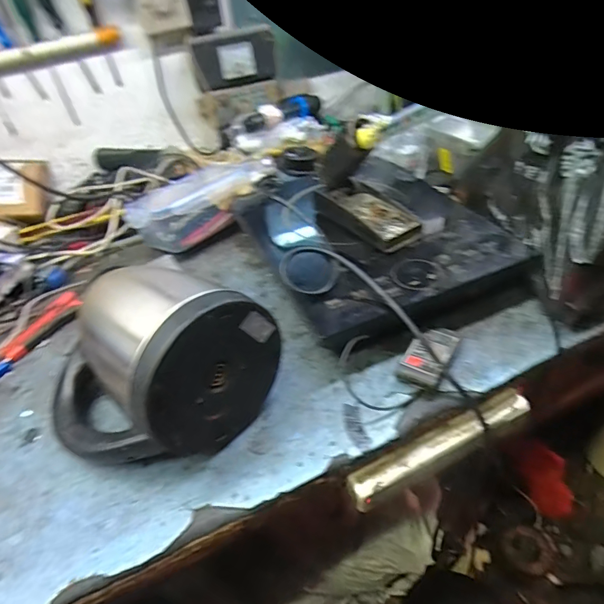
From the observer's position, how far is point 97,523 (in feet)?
1.27

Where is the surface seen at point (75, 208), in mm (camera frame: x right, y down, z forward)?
(-439, -181, 823)

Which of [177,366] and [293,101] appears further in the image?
[293,101]

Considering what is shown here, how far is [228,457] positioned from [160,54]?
2.650ft

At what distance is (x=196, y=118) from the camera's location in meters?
0.96

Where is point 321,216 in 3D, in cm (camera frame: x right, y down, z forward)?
(3.0, -13.4, 66.4)

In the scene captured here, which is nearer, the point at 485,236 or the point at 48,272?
the point at 485,236

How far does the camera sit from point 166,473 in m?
0.42

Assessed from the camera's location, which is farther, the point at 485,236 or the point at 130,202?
the point at 130,202

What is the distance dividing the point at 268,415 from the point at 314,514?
517 millimetres

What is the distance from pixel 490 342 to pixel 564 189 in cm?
20.0

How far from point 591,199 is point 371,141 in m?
0.26

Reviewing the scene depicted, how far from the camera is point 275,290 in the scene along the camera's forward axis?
2.065ft

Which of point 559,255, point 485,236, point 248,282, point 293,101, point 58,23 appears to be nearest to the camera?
point 559,255

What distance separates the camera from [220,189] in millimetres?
721

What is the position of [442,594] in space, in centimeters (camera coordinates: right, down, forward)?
(19.4, 40.5, 58.8)

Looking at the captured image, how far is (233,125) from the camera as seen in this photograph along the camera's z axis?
0.87 meters

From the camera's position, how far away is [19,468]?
1.449 feet

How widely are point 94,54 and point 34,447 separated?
0.71 meters

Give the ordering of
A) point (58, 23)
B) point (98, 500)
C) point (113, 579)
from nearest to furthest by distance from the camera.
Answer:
point (113, 579), point (98, 500), point (58, 23)

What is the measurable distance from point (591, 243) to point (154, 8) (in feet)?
2.71

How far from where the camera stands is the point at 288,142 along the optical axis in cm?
89.8

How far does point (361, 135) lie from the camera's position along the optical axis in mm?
523
